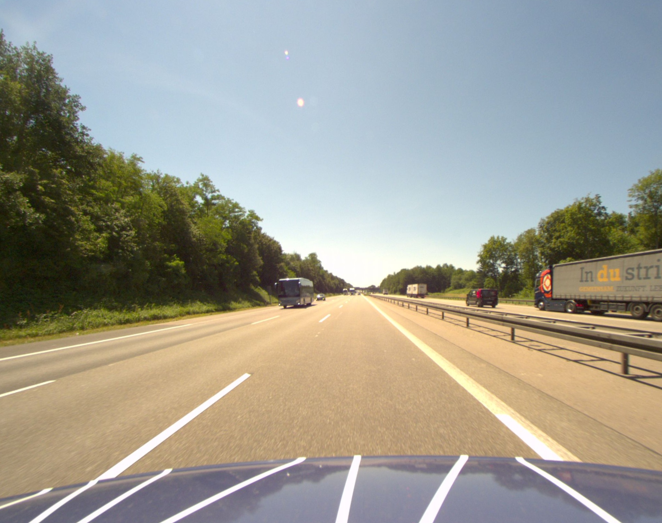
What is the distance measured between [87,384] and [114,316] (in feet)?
54.6

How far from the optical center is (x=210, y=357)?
29.1 feet

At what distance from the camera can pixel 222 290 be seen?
140 feet

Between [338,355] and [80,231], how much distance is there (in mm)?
22598

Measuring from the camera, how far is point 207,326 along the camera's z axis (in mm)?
17768

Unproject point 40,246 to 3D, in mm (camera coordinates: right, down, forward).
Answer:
(-16992, -677, 20399)

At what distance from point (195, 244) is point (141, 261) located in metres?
8.79

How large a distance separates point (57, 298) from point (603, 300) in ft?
114

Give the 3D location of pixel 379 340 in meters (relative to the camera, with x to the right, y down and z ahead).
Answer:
(1.69, 2.73, 10.48)

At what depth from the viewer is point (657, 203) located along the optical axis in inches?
1704

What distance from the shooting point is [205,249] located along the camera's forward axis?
37.8 meters

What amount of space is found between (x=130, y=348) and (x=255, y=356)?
211 inches

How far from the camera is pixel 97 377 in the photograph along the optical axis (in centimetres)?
705

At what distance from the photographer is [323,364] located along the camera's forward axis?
7.22 metres

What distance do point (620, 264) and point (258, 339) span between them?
22049 millimetres

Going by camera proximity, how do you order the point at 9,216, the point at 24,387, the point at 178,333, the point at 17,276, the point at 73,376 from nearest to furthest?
the point at 24,387, the point at 73,376, the point at 178,333, the point at 9,216, the point at 17,276

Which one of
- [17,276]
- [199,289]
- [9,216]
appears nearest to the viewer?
[9,216]

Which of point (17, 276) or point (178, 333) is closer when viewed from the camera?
point (178, 333)

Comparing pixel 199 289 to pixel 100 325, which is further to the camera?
pixel 199 289

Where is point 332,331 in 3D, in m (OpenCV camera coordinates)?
(0.08, 3.06, 13.31)

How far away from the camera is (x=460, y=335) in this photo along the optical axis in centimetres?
1106

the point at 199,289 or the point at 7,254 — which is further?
the point at 199,289

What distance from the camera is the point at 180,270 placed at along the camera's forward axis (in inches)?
1341
